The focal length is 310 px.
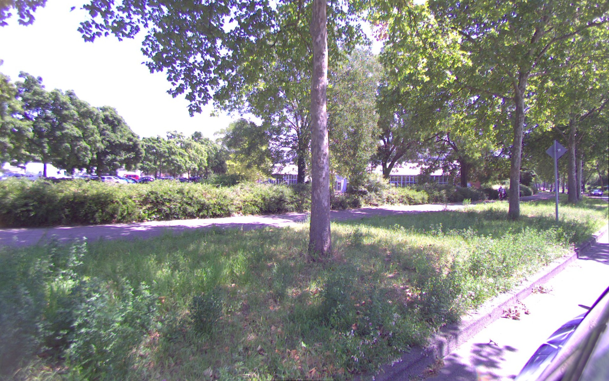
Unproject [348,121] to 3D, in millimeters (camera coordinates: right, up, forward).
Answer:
(2535, 3335, 16691)

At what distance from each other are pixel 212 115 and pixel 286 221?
433 centimetres

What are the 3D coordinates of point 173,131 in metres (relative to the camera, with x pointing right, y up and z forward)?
(-25.83, 10.77, 64.15)

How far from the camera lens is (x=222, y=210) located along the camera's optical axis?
1220 cm

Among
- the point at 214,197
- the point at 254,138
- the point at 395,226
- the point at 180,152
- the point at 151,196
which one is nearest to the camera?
the point at 395,226

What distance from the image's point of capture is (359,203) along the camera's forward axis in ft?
58.8

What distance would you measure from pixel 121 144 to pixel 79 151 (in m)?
7.37

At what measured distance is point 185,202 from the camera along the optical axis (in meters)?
11.4

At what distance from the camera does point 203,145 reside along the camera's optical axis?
79632 mm

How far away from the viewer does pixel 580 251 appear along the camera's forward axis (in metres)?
7.19

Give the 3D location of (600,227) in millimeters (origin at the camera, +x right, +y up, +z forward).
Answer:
(10795, -1406, 11317)

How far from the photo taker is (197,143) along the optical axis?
71411 mm

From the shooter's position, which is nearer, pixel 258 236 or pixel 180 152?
pixel 258 236

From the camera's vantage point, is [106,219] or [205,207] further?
[205,207]

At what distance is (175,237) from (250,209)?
6.08 m

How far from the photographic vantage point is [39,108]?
28081 mm

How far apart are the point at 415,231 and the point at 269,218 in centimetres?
550

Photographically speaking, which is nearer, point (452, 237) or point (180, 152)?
point (452, 237)

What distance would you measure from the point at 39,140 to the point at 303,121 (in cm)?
2355

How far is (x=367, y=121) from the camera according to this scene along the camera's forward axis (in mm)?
20076

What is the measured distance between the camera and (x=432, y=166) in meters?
41.3

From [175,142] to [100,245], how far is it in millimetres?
63439

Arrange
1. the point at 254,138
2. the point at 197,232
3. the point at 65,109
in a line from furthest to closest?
the point at 65,109, the point at 254,138, the point at 197,232
